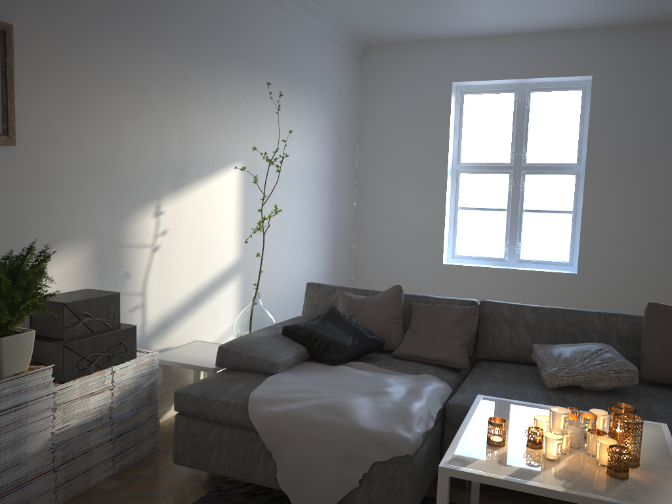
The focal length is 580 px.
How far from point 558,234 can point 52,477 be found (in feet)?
15.1

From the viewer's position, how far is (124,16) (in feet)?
9.33

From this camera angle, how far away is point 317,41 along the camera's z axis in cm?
485

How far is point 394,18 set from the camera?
4847mm

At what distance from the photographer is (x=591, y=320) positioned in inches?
120

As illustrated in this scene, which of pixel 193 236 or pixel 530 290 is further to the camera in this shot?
pixel 530 290

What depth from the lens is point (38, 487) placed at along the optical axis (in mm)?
2253

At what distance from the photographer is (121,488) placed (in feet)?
8.25

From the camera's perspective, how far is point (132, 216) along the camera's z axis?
2992 mm

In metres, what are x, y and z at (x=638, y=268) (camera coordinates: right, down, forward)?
(2.58, 0.06, 4.97)

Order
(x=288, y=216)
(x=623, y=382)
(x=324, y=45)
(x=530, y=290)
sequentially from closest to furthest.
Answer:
(x=623, y=382) < (x=288, y=216) < (x=324, y=45) < (x=530, y=290)

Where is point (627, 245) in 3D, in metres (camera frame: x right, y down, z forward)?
(2.50, -0.13, 4.99)

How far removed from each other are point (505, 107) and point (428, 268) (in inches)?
66.3

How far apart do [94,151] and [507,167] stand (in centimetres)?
393

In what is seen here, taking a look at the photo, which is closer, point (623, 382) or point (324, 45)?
point (623, 382)

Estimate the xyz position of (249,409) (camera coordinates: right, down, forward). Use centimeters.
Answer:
(-36, 61, 239)

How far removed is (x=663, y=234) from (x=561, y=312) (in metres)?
2.39

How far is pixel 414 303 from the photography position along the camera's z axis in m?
3.36

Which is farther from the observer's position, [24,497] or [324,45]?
[324,45]

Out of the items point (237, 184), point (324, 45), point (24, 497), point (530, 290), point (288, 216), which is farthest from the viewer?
point (530, 290)

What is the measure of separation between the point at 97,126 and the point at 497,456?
88.3 inches

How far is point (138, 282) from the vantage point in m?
3.07

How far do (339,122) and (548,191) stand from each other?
2.05m
